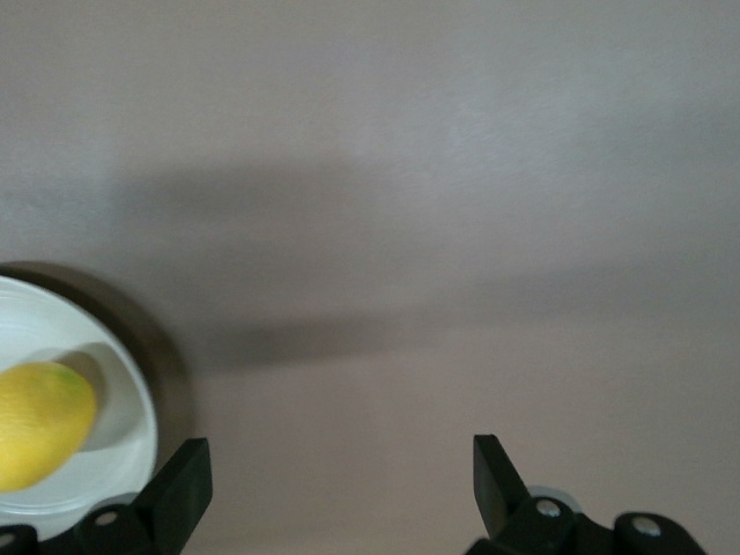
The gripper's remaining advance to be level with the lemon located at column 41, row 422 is eighty-eight millimetres.
